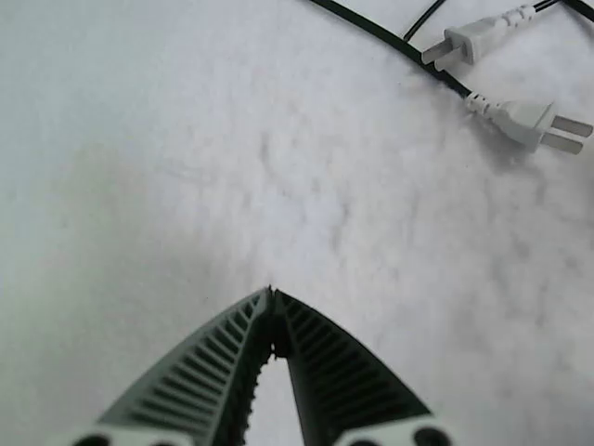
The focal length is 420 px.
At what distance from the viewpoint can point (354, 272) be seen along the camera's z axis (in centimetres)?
17.1

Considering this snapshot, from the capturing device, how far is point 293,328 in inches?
4.34

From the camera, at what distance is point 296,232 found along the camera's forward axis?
17.8 cm

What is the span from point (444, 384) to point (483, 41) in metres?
0.14

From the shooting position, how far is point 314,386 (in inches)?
3.56

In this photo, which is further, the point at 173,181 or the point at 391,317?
the point at 173,181

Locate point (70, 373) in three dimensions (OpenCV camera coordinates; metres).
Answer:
(-0.092, 0.065, 0.179)

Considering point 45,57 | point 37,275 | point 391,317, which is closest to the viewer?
point 391,317

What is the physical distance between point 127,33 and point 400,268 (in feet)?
0.57

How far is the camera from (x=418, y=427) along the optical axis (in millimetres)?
74

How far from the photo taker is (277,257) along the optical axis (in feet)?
0.58

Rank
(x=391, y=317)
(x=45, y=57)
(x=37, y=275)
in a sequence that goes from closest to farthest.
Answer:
(x=391, y=317) < (x=37, y=275) < (x=45, y=57)

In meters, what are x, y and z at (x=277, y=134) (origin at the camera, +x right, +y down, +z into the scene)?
(-0.005, -0.038, 0.189)

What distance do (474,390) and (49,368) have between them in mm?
173

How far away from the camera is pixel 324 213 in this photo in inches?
7.01

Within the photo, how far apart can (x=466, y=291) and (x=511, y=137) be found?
0.06m

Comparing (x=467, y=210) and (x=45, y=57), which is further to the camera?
(x=45, y=57)

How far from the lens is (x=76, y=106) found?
0.676 feet

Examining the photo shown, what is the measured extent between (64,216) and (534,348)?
204 mm

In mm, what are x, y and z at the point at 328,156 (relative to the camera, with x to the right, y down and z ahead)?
(17, -27, 183)

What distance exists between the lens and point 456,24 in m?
0.19

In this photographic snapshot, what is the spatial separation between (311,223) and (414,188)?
0.148 feet

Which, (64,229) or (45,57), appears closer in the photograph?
(64,229)
